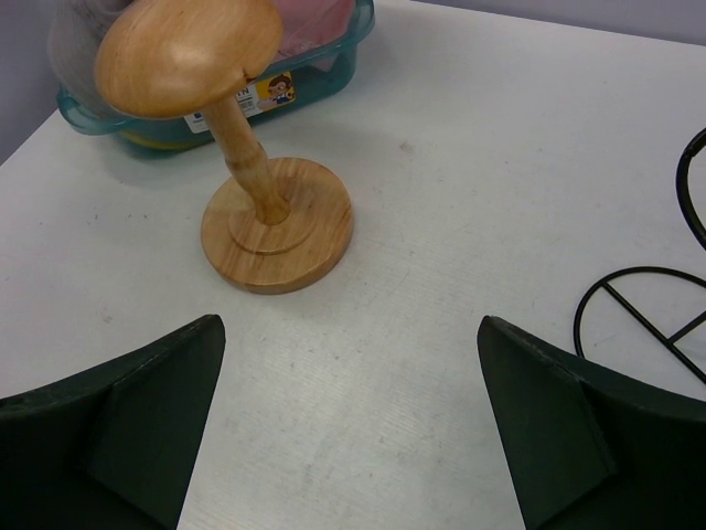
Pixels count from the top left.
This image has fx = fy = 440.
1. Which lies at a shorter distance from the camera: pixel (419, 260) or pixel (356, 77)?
Pixel (419, 260).
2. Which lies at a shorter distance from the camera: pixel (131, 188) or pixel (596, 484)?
Pixel (596, 484).
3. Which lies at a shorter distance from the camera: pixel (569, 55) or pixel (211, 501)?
Pixel (211, 501).
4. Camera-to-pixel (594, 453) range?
About 0.076 m.
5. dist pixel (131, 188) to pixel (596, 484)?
About 0.545 m.
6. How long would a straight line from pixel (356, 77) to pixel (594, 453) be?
About 0.548 m.
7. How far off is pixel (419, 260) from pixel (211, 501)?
About 0.269 m.
